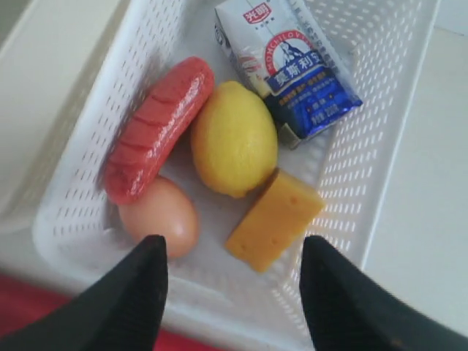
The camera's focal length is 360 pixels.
Where is the sausage located with respect to the camera? Answer as x, y, z in centimeters, with axes x right, y up, z forward.

(-3.0, 3.6, 20.2)

